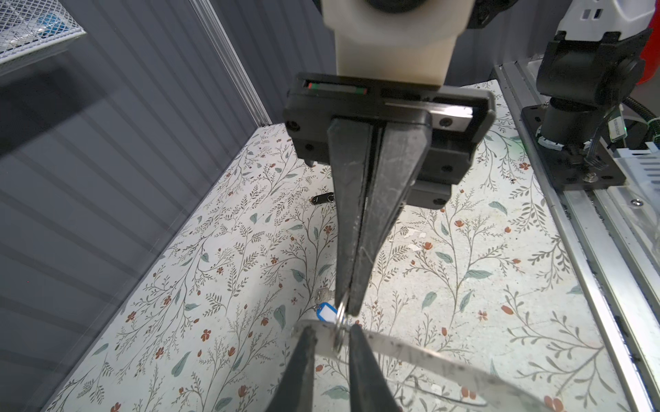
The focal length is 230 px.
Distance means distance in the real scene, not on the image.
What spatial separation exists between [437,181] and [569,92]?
0.31m

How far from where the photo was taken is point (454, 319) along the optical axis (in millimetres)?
264

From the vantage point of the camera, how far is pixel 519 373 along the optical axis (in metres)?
0.22

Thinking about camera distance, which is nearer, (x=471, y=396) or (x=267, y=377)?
(x=471, y=396)

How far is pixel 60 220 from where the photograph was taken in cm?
40.9

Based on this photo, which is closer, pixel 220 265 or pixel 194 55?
pixel 220 265

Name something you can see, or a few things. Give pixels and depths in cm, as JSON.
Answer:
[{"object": "black tag", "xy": [322, 198], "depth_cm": 46.5}, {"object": "blue tag", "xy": [325, 313], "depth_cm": 31.2}]

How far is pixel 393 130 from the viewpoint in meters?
0.10

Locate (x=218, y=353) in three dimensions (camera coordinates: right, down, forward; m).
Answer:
(-0.159, 0.196, 0.329)

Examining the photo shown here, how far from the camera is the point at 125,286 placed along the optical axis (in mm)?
496

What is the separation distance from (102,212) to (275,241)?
357mm

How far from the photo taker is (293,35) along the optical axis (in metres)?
0.65

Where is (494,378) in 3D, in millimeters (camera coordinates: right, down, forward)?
(153, 151, 215)

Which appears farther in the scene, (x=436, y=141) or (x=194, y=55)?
(x=194, y=55)

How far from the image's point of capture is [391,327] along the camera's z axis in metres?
0.28

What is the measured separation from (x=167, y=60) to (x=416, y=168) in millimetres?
727

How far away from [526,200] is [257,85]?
0.80m

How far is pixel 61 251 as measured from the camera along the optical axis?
1.346ft
